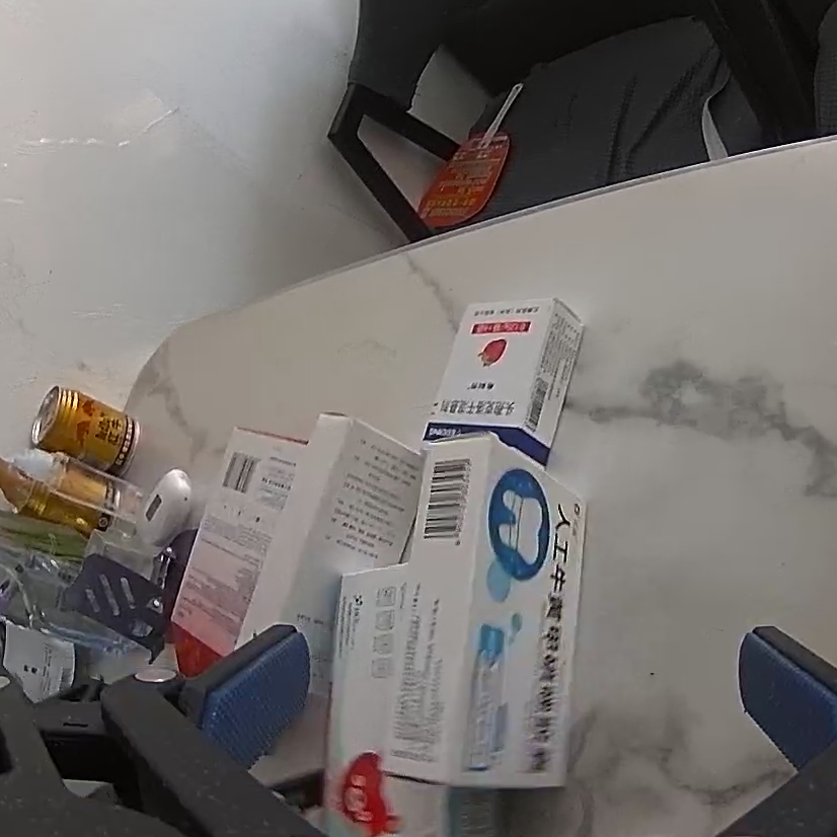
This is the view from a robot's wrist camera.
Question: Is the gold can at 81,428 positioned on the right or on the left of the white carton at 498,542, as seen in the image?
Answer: Left

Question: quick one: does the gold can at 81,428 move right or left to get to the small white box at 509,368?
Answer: Right

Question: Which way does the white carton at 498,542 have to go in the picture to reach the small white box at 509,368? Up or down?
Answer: Up

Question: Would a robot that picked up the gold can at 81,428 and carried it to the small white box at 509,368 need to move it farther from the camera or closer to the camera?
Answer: Closer

